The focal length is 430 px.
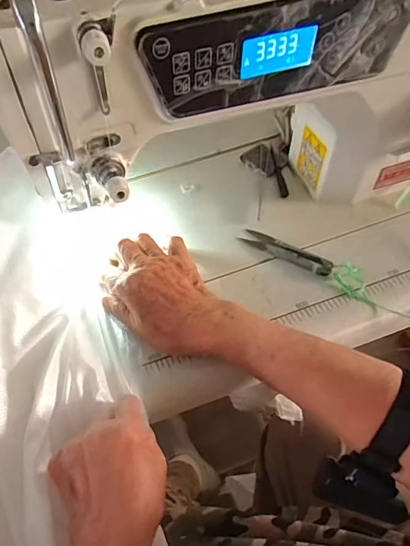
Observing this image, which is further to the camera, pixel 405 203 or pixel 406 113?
pixel 405 203

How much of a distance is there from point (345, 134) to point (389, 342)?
2.463ft

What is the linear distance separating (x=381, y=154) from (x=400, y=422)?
10.67 inches

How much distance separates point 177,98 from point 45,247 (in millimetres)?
199

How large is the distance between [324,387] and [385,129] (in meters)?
0.257

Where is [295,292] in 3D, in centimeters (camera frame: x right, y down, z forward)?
(8.5, 2.2, 41.9)

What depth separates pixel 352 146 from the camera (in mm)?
440

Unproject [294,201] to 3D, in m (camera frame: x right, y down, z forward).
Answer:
(0.095, -0.072, 0.499)

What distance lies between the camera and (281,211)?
48.9 cm

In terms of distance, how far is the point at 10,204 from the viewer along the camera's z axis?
40.4cm

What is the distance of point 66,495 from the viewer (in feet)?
0.867

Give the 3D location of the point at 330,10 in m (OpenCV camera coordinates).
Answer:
(0.082, -0.170, 0.335)

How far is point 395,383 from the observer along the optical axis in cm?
30.8

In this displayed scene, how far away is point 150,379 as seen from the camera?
362 mm

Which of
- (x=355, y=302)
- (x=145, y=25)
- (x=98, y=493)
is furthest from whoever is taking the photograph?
(x=355, y=302)

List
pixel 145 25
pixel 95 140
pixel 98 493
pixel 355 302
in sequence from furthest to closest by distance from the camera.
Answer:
1. pixel 355 302
2. pixel 95 140
3. pixel 145 25
4. pixel 98 493

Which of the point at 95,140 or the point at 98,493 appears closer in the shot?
the point at 98,493

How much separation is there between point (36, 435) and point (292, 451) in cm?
35.3

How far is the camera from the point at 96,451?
0.262 meters

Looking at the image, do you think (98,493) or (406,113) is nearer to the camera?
(98,493)

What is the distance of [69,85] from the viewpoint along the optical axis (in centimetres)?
30.9

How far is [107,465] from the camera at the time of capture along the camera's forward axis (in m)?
0.260

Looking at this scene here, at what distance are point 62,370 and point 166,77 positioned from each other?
0.227 metres
